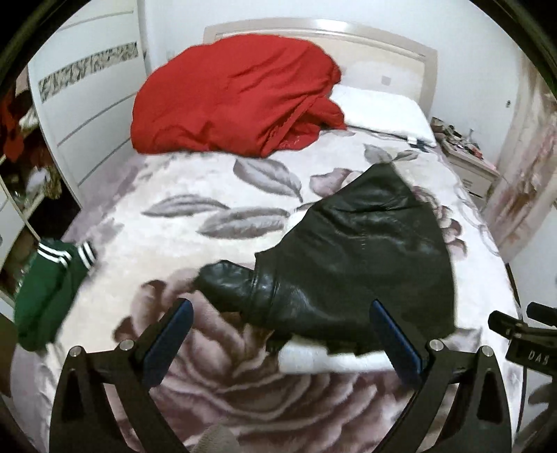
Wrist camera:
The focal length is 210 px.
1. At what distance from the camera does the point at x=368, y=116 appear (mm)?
714 mm
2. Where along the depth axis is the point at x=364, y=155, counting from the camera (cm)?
57.6 cm
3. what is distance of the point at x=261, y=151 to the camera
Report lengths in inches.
22.2 in
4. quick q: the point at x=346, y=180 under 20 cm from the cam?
nope
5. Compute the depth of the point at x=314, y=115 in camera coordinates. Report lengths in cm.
62.2 cm
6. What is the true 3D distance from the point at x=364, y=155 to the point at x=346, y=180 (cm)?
16.2 cm
